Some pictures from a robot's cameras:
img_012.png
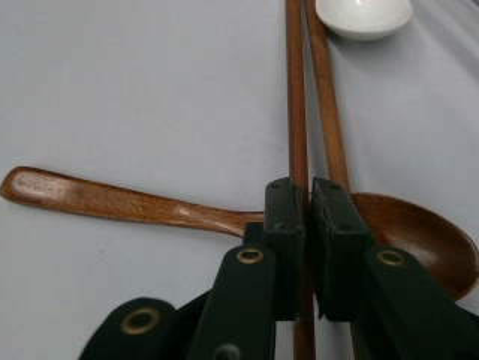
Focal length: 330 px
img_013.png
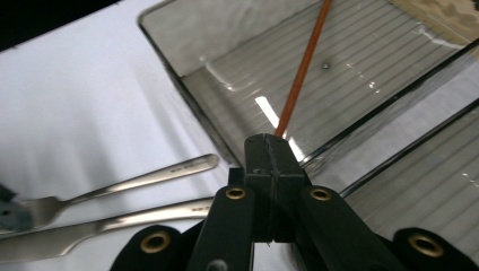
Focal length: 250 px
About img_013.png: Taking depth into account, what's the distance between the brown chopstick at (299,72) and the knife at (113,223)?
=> 20.4 cm
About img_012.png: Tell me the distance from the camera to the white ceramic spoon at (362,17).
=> 14.7 cm
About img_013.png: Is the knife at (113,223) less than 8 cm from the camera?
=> nope
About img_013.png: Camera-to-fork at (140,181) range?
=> 20.0 cm
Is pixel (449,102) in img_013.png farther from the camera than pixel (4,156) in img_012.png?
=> yep
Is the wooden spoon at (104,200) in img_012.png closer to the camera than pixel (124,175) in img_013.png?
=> yep
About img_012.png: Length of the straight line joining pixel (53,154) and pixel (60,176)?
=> 1.7 cm
